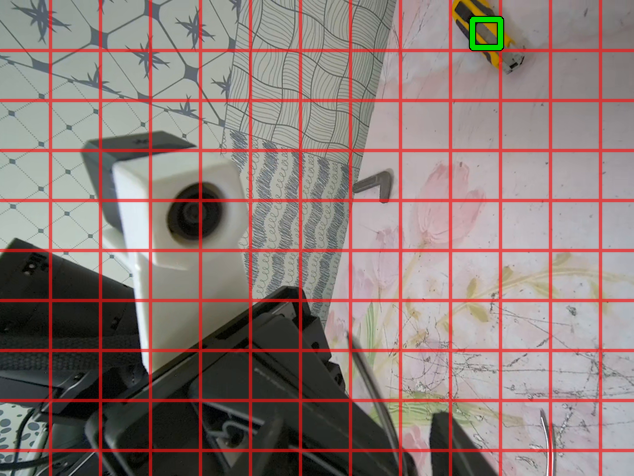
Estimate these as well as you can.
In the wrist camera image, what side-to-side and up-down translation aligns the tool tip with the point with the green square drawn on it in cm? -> right: 15.3, then up: 15.5
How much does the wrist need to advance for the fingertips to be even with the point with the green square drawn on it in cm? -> 36.9
